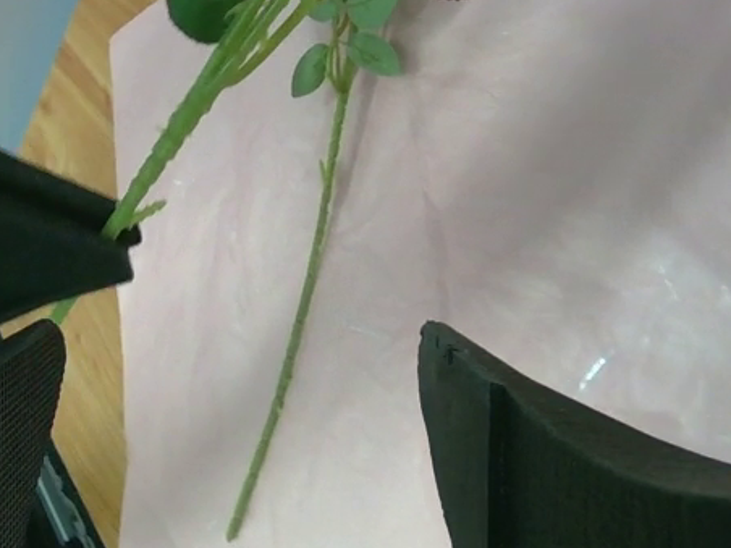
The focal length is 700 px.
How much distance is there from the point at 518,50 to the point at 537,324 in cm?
12.8

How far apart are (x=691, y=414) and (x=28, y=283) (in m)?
0.242

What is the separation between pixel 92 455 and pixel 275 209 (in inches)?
10.05

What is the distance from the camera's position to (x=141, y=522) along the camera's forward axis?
1.558 feet

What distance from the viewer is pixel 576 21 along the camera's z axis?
31.9 centimetres

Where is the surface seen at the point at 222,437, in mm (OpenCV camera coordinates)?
(-90, 103, 433)

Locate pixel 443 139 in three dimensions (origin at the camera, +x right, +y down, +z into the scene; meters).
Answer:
(0.038, -0.067, 0.355)

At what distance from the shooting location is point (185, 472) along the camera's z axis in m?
0.452

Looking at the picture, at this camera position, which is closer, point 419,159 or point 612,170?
point 612,170

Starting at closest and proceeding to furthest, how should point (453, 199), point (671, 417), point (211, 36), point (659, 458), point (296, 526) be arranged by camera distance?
point (659, 458), point (211, 36), point (671, 417), point (453, 199), point (296, 526)

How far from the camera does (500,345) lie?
1.077ft

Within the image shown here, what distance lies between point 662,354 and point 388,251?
0.449 ft

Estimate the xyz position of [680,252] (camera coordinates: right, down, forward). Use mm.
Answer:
(121, -9, 288)

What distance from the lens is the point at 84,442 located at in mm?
526

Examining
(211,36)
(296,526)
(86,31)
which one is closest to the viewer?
(211,36)

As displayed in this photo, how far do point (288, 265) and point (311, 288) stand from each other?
2.5 centimetres

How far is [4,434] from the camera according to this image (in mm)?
109

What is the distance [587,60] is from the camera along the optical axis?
31.6 centimetres

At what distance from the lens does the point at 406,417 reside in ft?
1.162

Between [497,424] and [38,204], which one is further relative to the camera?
[38,204]

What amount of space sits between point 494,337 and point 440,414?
20.1 centimetres

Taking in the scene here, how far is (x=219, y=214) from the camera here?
453mm

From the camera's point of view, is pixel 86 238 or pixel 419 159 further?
pixel 419 159
